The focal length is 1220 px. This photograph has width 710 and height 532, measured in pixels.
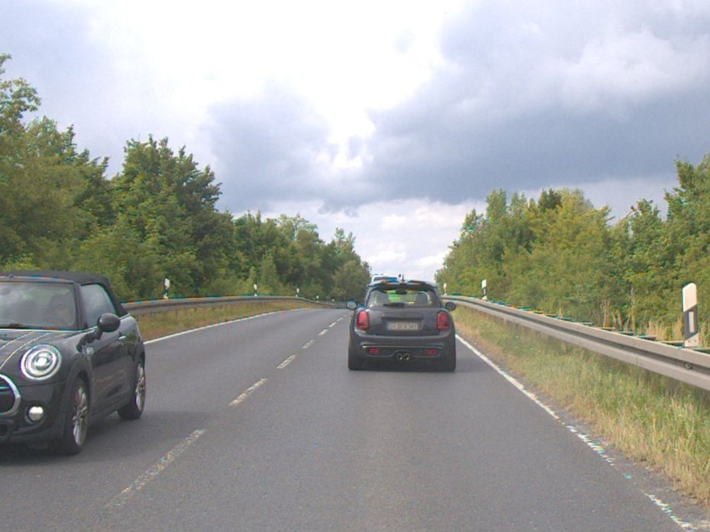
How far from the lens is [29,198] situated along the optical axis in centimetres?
3446

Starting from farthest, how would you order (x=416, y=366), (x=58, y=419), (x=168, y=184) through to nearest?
(x=168, y=184) > (x=416, y=366) > (x=58, y=419)

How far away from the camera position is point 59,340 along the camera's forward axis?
1085 cm

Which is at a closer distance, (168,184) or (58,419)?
(58,419)

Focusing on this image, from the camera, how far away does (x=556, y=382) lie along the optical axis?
15.8m

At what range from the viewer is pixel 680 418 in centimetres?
1085

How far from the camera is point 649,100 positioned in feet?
37.6

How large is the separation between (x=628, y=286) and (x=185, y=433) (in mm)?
19093

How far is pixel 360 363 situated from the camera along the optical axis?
61.9 feet

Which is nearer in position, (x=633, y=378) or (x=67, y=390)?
(x=67, y=390)

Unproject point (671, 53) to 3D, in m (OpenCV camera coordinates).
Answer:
(2.94, -1.89, 11.22)

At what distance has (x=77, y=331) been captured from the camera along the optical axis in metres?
11.0

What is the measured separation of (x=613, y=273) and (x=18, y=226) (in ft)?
56.5

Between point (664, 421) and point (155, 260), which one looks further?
point (155, 260)

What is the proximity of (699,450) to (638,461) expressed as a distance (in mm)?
573

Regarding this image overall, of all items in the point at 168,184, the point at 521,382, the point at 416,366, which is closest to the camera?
the point at 521,382

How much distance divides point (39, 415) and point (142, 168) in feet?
175

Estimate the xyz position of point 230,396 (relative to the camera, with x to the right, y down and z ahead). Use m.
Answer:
(-1.50, 1.51, 14.92)

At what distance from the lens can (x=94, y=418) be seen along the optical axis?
34.6 feet

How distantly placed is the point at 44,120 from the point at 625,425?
35.0 metres

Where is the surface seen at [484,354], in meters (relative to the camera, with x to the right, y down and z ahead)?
(2.49, 1.62, 23.41)

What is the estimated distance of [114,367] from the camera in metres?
11.2

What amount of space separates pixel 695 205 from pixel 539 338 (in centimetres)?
1207
